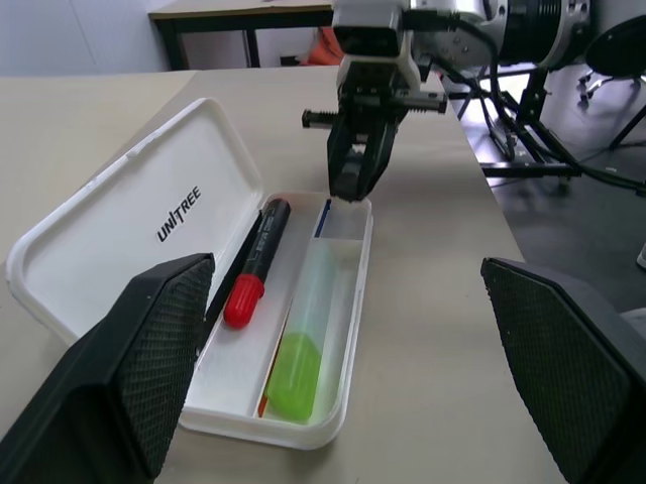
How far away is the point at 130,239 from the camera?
21.0 centimetres

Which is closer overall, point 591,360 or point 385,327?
point 591,360

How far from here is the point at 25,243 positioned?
161mm

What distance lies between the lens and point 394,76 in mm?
277

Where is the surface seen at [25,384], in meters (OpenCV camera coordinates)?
(-0.166, 0.080, 0.222)

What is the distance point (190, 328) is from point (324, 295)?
0.166 meters

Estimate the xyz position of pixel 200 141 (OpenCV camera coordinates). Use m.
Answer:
(-0.086, -0.072, 0.283)

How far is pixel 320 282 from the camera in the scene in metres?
0.254

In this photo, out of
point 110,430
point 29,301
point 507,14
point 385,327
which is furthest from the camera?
point 507,14

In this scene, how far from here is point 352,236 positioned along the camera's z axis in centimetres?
30.4

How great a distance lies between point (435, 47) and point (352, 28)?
106 mm

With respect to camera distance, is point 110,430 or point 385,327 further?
point 385,327

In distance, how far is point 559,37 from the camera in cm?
29.6

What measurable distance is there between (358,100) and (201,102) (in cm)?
11.4

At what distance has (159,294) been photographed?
73mm

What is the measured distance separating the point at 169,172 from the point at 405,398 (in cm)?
18.9

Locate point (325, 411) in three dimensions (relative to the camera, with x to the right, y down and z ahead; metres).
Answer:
(0.002, 0.084, 0.198)

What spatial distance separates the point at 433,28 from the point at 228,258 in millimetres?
204

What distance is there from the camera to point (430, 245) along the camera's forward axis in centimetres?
29.6

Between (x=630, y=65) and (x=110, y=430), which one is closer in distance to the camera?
(x=110, y=430)

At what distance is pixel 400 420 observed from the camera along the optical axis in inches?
7.56

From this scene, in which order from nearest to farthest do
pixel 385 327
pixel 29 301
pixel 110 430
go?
pixel 110 430
pixel 29 301
pixel 385 327

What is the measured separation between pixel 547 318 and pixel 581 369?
0.012 m
